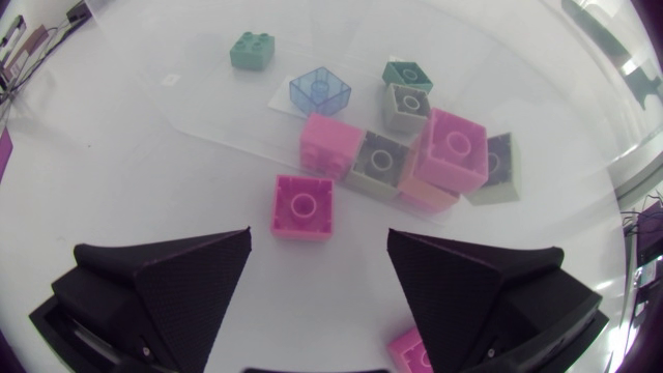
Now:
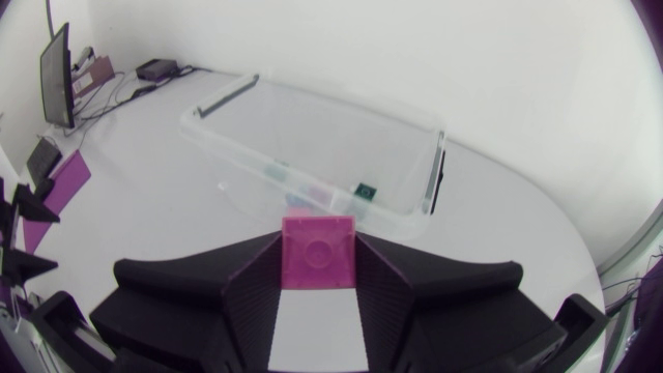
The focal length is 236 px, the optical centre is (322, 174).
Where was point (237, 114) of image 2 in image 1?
out of view
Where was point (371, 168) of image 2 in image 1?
[404, 38]
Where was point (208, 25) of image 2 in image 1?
out of view
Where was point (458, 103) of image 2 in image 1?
out of view
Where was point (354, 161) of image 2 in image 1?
[379, 28]
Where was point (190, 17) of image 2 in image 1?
out of view
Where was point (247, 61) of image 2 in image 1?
out of view
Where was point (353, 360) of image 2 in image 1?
hidden
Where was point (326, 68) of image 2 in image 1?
out of view
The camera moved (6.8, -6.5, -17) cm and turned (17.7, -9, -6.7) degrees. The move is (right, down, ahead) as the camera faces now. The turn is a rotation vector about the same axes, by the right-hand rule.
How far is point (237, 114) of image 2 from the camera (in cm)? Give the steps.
Same point in image 1: out of view, so can't triangulate
Depth ≈ 31.9 cm
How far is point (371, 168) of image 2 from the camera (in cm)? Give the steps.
Same point in image 1: (404, 38)
Lens distortion: too large to triangulate
Depth ≈ 43.9 cm
